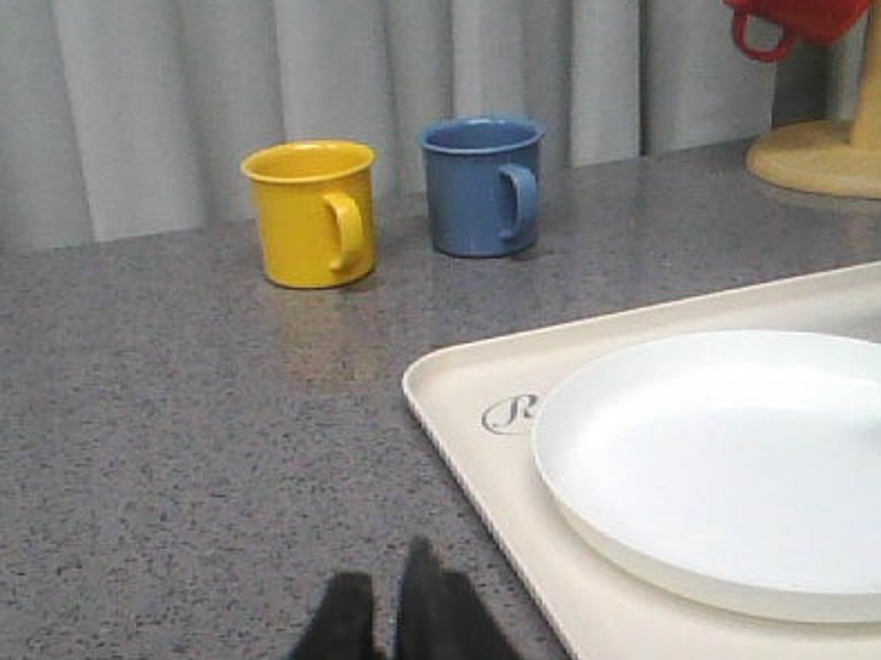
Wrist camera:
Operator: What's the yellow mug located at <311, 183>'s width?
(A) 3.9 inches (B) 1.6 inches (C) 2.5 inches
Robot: (C)
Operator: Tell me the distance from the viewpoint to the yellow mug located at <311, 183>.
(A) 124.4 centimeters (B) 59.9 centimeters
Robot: (B)
